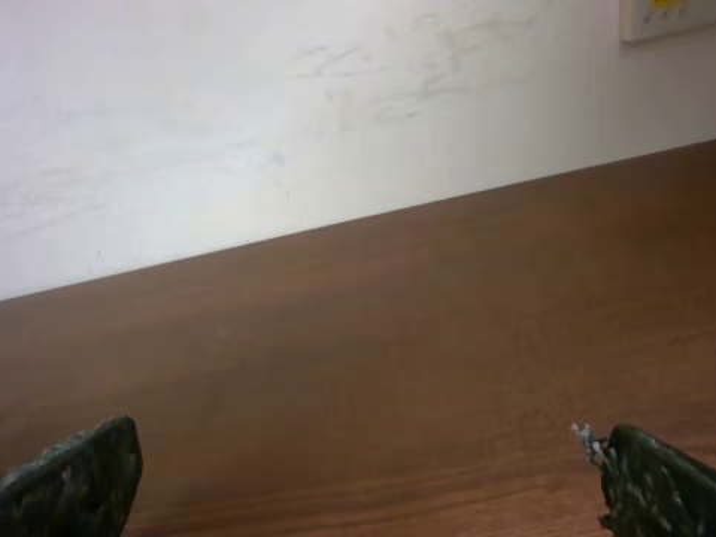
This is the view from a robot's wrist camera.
Tell which is farther away: pixel column 48, row 427 or pixel column 566, row 199. Return JSON. Answer: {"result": "pixel column 566, row 199"}
Check which of pixel column 354, row 96 and pixel column 115, row 403 is farther from the camera. Return JSON. Answer: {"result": "pixel column 354, row 96"}
In this picture, how far from the camera is pixel column 90, row 124? (in cm) Return JSON. Answer: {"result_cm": 56.9}
Please determine how far apart pixel column 566, row 199 and pixel column 90, row 124 are. (in cm) Return JSON. Answer: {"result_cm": 55.6}
Checking: how far is pixel column 607, row 117 from my camera right now? (in cm) Return JSON. Answer: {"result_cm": 58.0}
How far from pixel column 607, row 117 is pixel column 354, row 96? (in cm) Return JSON. Answer: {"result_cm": 31.2}
